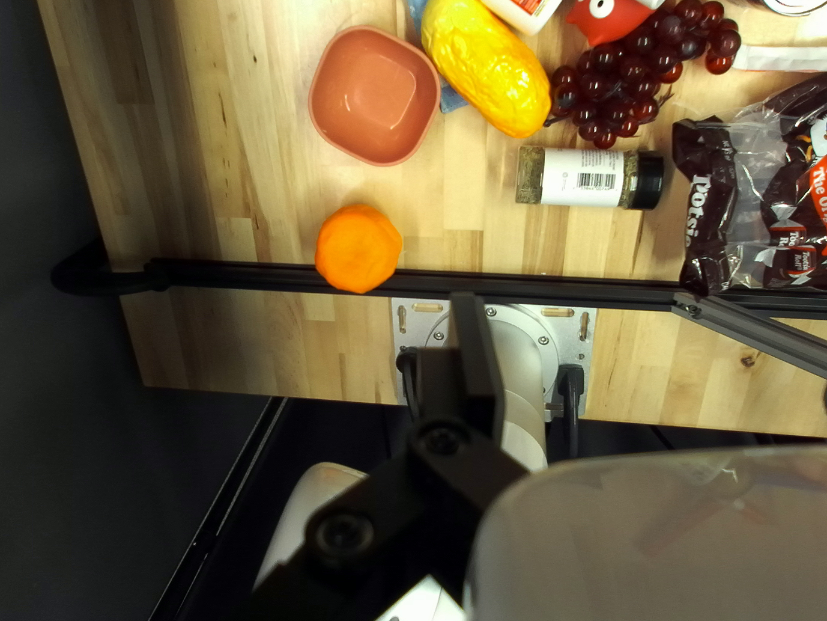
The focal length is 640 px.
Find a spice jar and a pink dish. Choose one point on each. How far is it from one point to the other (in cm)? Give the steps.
Spice jar: at (567, 177), depth ≈ 47.3 cm
Pink dish: at (375, 91), depth ≈ 49.7 cm
Difference across the image ≈ 16.1 cm
Depth difference = 49.7 − 47.3 = 2.4 cm
Total distance = √(difference across the image² + depth difference²) = √(16.1² + 2.4²) = 16.3 cm
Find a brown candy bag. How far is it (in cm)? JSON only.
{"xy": [824, 175], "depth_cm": 44.6}
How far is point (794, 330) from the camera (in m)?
0.472
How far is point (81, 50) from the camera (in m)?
0.533
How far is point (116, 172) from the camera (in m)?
0.585
